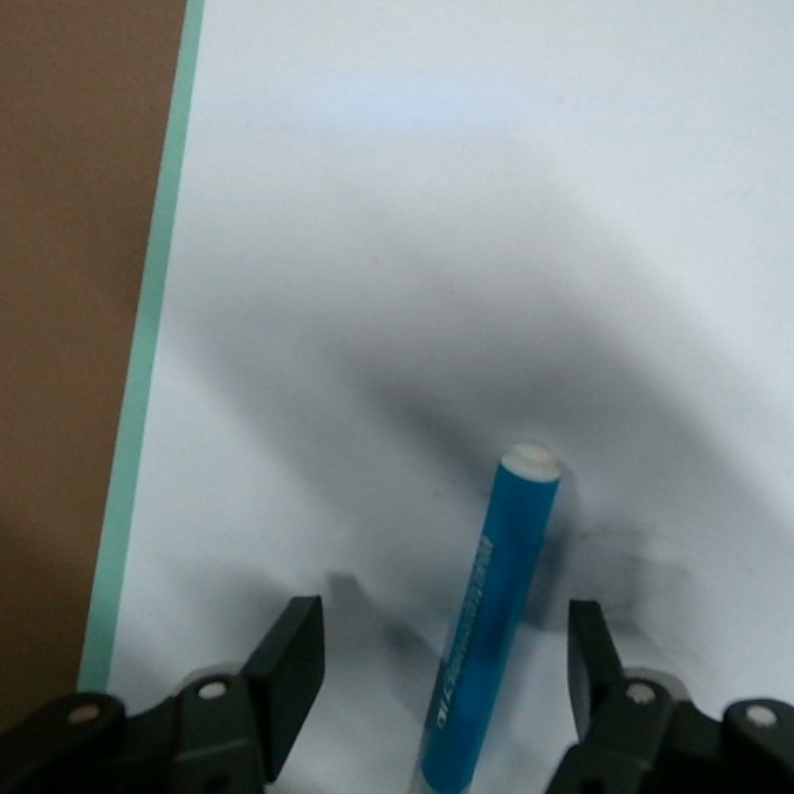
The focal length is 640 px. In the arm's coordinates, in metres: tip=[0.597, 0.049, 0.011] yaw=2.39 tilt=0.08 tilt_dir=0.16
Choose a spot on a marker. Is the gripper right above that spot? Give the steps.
Marker: at (485, 621)
Going straight down, the gripper lands at: (451, 624)
Gap right in the picture ~ 0.010 m
Gap up in the picture ~ 0.004 m
Picture right, in the arm's axes = (cos(yaw), sin(yaw)) = (cos(2.39), sin(2.39)) = (-0.731, 0.683)
Picture up, in the arm's axes = (-sin(yaw), cos(yaw)) = (-0.683, -0.731)
Move = gap right * picture right + gap up * picture up = 0.010 * (-0.731, 0.683) + 0.004 * (-0.683, -0.731) = (-0.010, 0.004) m
Target = tip + move = (0.597, 0.049) + (-0.010, 0.004) = (0.587, 0.053) m
Length of the move = sqrt((-0.010)**2 + 0.004**2) = 0.011 m
Lined up (within 0.02 m)? 0.011 < 0.02, so yes
